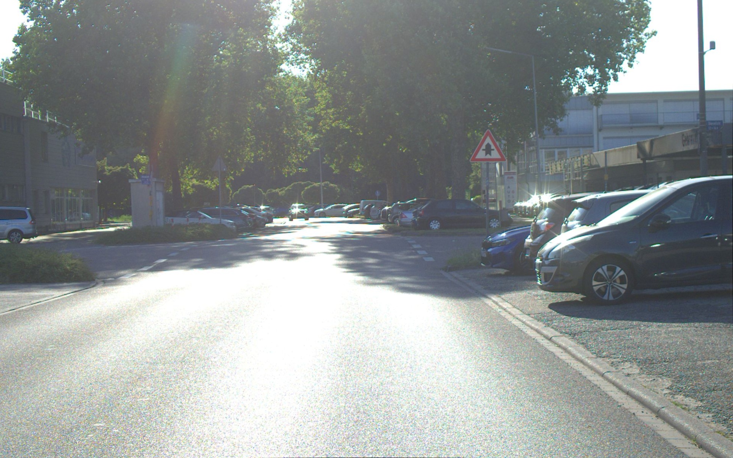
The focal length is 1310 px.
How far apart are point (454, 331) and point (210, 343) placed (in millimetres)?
3114

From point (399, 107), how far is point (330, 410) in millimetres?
63390

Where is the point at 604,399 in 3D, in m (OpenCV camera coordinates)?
(1.92, 1.39, 10.45)

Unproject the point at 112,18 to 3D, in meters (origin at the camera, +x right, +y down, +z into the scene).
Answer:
(-12.51, -10.16, 65.08)

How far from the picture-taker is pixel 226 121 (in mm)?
71050

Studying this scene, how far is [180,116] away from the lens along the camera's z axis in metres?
70.4

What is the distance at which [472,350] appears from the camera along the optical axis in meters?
13.7

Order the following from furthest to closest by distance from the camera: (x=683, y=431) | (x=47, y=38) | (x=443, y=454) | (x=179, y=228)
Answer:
(x=47, y=38) → (x=179, y=228) → (x=683, y=431) → (x=443, y=454)

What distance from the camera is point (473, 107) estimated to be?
227ft

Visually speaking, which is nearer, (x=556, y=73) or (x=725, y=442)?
(x=725, y=442)

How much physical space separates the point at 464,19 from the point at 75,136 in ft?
87.1

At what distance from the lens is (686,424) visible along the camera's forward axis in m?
8.99

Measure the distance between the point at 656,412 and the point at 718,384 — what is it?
117 centimetres

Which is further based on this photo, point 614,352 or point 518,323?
point 518,323

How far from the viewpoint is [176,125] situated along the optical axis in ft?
234

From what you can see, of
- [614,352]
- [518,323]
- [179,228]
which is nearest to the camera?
[614,352]

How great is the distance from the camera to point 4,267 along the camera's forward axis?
3118cm

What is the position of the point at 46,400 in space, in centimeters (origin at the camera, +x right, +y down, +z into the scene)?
(-258, 143, 1063)

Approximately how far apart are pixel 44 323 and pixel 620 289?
7.98m

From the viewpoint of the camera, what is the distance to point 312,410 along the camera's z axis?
32.5ft

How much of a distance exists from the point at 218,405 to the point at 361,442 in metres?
1.76

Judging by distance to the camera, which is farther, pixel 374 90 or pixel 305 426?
pixel 374 90

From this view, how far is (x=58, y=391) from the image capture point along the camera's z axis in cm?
1115
